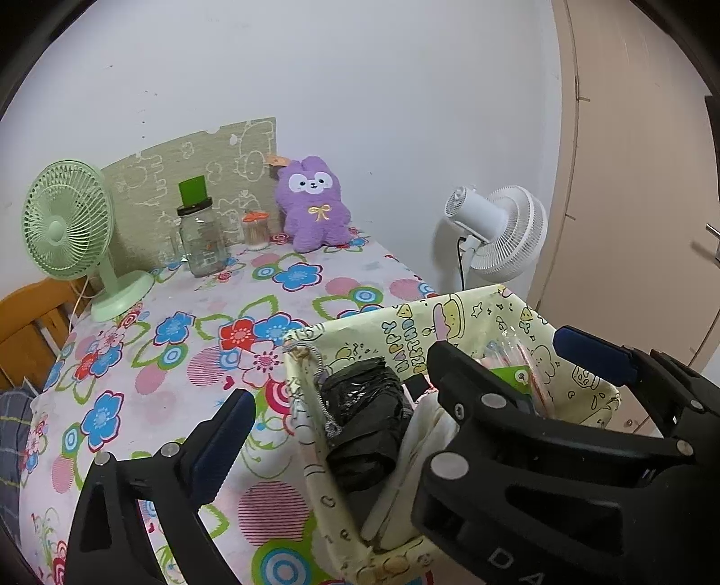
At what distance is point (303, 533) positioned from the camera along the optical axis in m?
0.152

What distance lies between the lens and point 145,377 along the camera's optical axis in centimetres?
26.5

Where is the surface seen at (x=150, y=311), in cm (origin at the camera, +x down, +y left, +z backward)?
(-0.6, 37.2, -38.0)

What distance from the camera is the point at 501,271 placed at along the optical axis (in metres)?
0.636

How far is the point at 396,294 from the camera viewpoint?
395 mm

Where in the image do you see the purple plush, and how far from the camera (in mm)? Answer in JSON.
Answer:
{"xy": [315, 212], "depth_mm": 500}

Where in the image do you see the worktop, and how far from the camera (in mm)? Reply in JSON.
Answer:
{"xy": [189, 360], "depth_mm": 292}

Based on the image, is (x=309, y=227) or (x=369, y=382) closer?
(x=369, y=382)

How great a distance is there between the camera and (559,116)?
67.8 cm

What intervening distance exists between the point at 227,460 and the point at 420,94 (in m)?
0.803

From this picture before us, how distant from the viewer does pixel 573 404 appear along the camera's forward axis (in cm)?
15.6

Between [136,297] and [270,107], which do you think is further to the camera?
[270,107]

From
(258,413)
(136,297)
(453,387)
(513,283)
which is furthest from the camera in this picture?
(513,283)

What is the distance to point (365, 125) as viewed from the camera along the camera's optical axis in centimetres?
55.3

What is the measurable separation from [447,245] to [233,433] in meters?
0.880

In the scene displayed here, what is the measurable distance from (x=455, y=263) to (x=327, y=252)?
1.841 ft

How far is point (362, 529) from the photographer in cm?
10.1

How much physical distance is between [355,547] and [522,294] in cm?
134.1

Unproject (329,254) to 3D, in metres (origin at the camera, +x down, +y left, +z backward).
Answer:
(-0.114, 0.063, -0.512)

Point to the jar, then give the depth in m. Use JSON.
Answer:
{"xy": [203, 243], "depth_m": 0.430}
